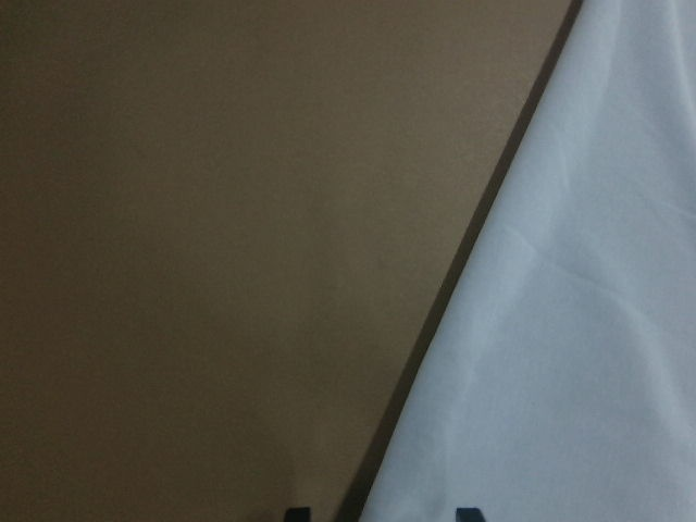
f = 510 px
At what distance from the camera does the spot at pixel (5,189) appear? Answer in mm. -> Around 148 mm
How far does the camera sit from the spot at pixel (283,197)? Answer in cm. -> Around 17.2 cm
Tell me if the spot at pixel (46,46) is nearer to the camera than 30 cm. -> Yes
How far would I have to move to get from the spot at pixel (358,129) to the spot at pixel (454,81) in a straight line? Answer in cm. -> Around 4.6 cm
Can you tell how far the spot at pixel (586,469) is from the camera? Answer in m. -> Around 0.194 m
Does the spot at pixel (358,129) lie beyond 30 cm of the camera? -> No
